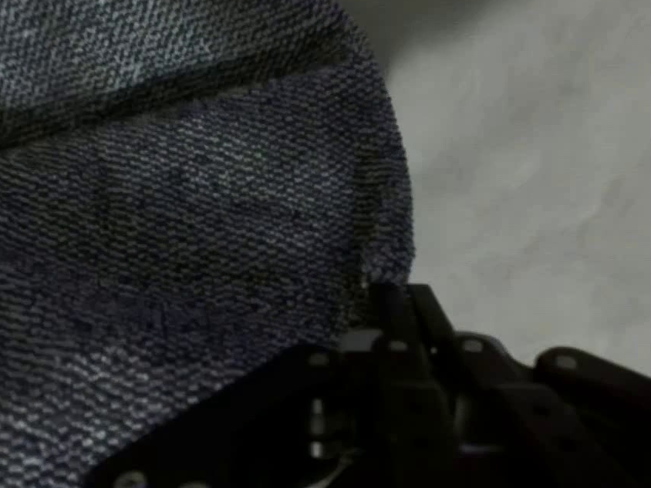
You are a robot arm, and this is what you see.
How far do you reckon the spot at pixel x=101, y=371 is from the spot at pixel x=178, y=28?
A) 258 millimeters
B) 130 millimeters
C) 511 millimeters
B

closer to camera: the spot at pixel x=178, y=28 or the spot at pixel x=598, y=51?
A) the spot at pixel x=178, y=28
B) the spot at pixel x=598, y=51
A

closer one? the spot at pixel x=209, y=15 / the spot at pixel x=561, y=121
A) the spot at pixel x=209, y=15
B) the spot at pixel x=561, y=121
A

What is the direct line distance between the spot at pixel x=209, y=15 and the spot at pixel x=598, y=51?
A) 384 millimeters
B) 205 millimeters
B

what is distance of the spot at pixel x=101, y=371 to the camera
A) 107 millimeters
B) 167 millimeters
B

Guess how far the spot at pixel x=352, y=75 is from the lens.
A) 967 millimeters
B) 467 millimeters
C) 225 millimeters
C

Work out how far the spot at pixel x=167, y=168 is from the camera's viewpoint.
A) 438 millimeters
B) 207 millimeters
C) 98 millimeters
B

